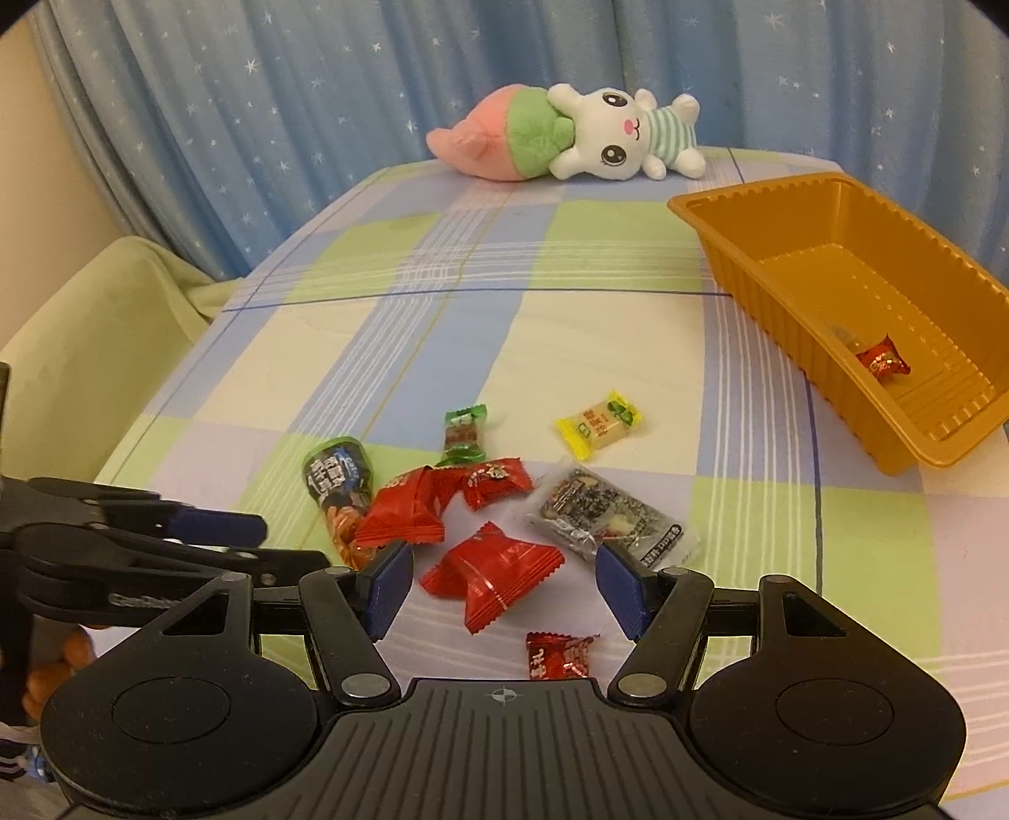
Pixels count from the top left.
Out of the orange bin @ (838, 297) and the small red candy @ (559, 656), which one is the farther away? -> That's the orange bin.
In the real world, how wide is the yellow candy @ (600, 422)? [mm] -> roughly 25 mm
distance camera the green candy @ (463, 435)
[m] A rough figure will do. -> 0.28 m, roughly.
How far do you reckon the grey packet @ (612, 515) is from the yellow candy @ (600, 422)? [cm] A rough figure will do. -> Roughly 7 cm in a straight line.
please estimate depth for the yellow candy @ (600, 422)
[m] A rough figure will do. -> It's about 0.27 m away.
